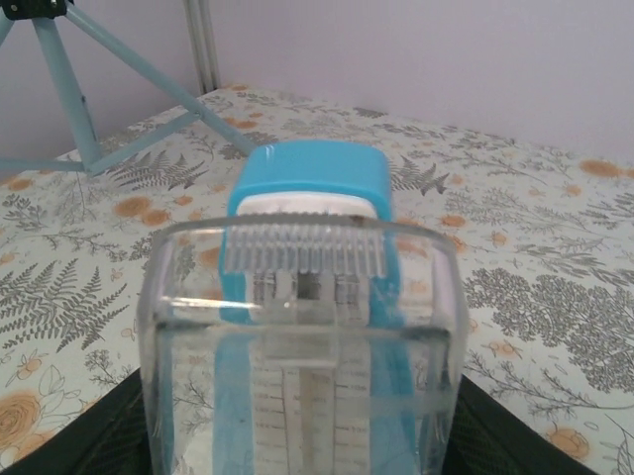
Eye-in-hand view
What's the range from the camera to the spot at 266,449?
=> 6.4cm
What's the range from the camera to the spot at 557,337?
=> 30.9cm
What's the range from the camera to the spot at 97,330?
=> 32.0cm
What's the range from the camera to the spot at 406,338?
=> 6.2cm
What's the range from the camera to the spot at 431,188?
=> 47.3cm
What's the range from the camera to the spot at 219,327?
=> 6.1cm
